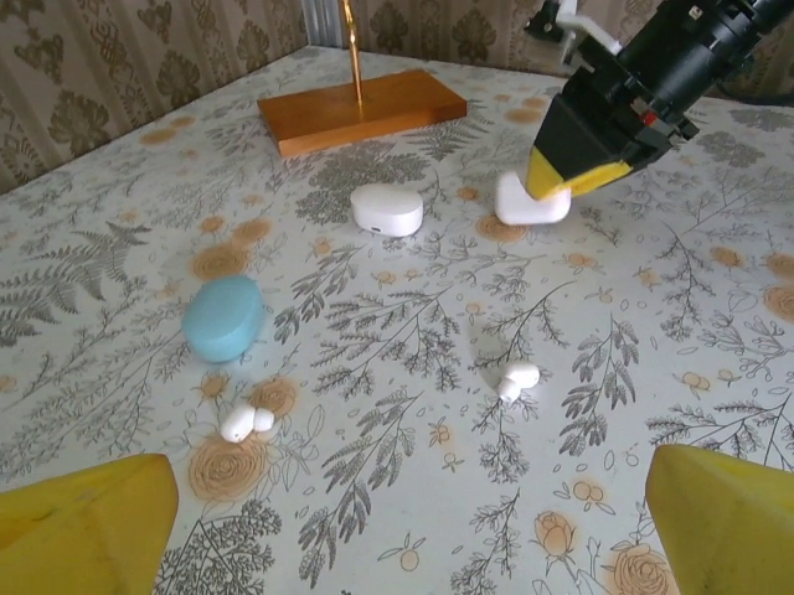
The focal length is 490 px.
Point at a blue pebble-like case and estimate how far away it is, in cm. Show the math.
Pixel: (225, 317)
Edges: (196, 352), (255, 280)
Size in pixels = √((255 - 196)² + (352 - 280)²) = 93 px
Real size ≈ 5.8 cm
Depth = focal length · real size / size in pixels = 490 · 5.8 / 93 = 30.6 cm
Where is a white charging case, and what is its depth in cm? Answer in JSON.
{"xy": [532, 200], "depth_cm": 36.6}
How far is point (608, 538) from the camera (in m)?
0.213
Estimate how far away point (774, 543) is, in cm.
6.4
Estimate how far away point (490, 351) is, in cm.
29.4
